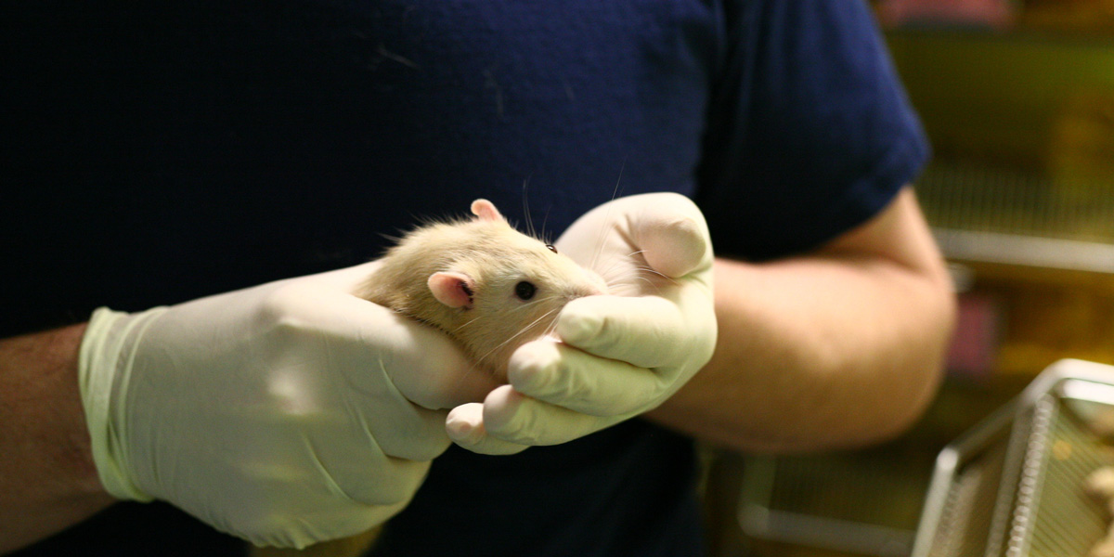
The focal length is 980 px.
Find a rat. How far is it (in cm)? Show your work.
Pixel: (479, 284)
Endpoints: (374, 271), (603, 293)
Span in pixels = sqrt((603 - 374)**2 + (293 - 271)**2) = 230 px
Physical span ~ 9.4 cm
Depth = focal length * physical span / span in pixels = 980 * 9.4 / 230 = 40.1 cm
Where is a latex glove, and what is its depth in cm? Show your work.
Pixel: (273, 406)
Endpoints: (85, 406), (480, 399)
Span in pixels = sqrt((480 - 85)**2 + (406 - 399)**2) = 395 px
Physical span ~ 16.6 cm
Depth = focal length * physical span / span in pixels = 980 * 16.6 / 395 = 41.2 cm
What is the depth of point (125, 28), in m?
0.43
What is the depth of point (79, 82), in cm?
43.1
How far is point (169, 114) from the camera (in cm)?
43.6
